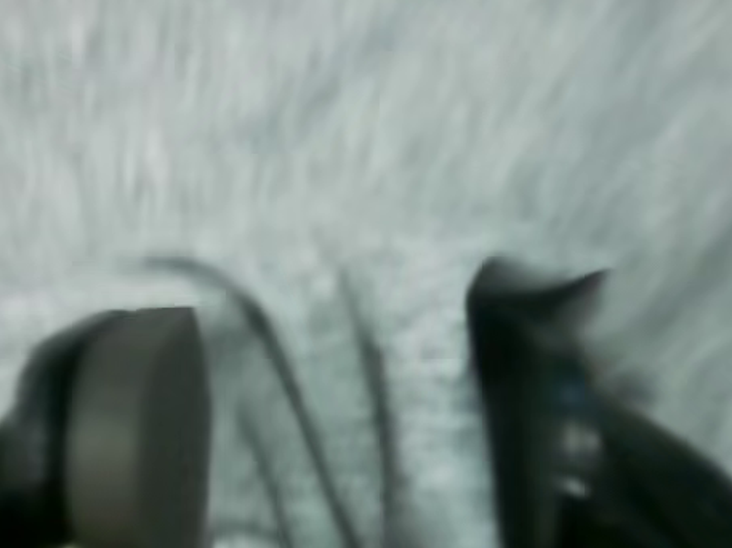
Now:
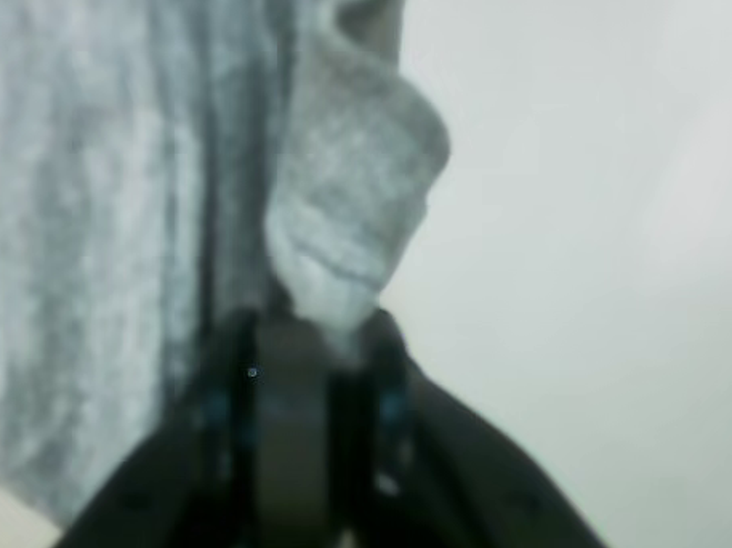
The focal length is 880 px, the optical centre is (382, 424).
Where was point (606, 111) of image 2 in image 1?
out of view
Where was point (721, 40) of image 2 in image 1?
out of view
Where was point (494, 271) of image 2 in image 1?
out of view
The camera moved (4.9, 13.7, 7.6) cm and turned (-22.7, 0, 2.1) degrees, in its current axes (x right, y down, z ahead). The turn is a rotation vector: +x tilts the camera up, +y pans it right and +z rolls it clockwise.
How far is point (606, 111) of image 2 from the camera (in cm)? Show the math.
In image 1: out of view, so can't triangulate
Depth ≈ 14.3 cm
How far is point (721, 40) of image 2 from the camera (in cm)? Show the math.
In image 1: out of view, so can't triangulate
Depth ≈ 14.3 cm
